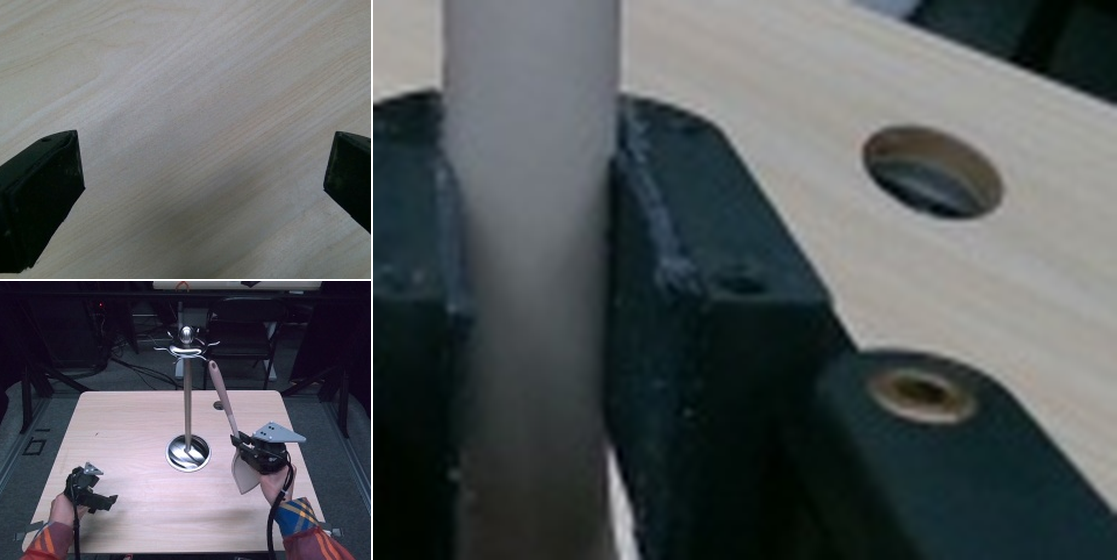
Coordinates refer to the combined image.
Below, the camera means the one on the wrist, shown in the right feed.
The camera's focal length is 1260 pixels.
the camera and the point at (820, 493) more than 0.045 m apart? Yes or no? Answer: Yes
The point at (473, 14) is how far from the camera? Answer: 0.085 m
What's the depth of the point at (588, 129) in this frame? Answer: 0.090 m
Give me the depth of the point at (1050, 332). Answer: 0.439 m
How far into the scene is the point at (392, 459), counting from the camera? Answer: 0.075 m
